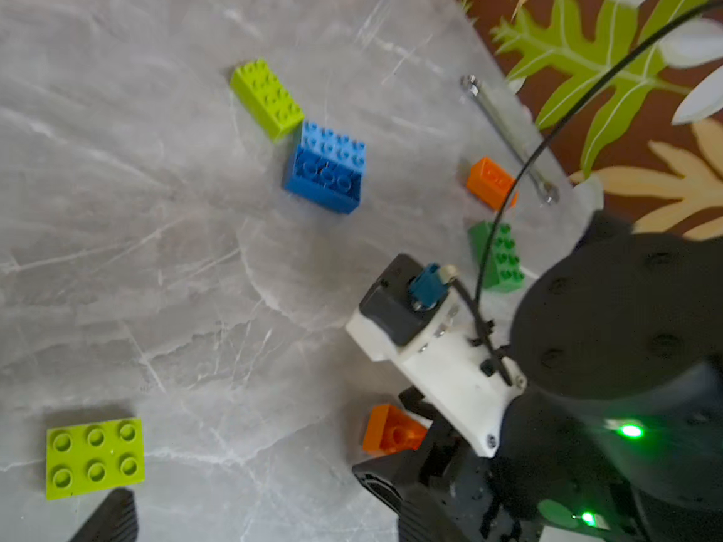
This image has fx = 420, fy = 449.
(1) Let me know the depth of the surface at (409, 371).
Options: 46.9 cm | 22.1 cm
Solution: 22.1 cm
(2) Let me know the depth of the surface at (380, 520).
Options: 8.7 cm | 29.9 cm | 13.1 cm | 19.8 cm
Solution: 29.9 cm
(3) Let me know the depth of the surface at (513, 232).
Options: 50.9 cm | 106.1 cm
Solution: 50.9 cm
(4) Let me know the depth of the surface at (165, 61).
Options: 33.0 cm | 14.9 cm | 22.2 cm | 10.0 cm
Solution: 33.0 cm
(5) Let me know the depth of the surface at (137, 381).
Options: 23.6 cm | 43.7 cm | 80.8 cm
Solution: 23.6 cm
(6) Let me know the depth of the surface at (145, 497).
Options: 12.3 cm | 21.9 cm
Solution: 21.9 cm
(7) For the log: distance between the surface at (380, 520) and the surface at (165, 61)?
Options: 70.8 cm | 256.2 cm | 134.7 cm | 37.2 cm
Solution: 37.2 cm
